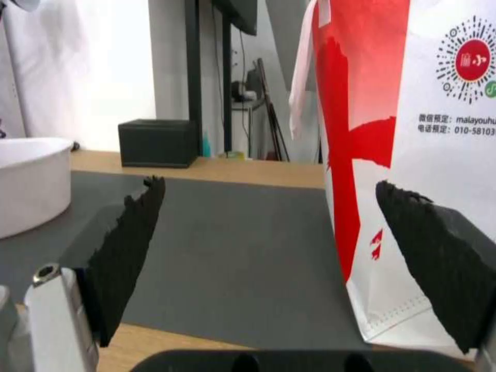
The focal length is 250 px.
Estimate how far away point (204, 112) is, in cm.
130.7
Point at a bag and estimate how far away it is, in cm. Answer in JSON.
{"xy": [405, 66], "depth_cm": 19.7}
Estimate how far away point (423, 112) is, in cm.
19.9
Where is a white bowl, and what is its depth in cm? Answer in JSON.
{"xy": [35, 164], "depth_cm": 40.1}
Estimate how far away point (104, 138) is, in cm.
91.8
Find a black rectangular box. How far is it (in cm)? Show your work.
Pixel: (166, 143)
Endpoints: (120, 142), (197, 144)
Size in pixels = √((197 - 120)² + (144 - 142)²) = 77 px
Real size ≈ 22.7 cm
Depth = focal length × real size / size in pixels = 250 × 22.7 / 77 = 73.7 cm
